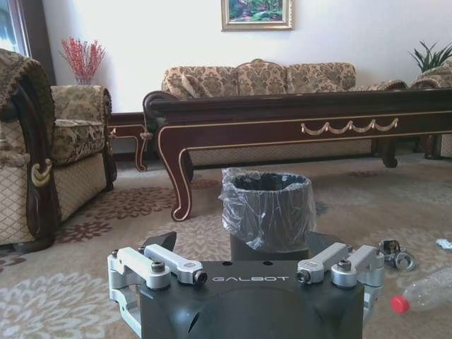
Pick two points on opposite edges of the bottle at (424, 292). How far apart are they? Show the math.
Physical span ~ 6.5 cm
Edges: (418, 280), (432, 308)
Span in the image = sqrt((432 - 418)**2 + (308 - 280)**2) = 31 px
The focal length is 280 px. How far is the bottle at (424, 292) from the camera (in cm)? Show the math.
Distance = focal length * physical span / span in the image = 280 * 6.5 / 31 = 58.7 cm
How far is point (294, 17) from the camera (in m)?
3.048
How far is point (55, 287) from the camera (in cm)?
74.5
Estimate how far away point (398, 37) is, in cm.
321.3
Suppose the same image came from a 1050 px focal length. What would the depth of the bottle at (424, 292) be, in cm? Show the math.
Distance = focal length * physical span / span in the image = 1050 * 6.5 / 31 = 220.2 cm
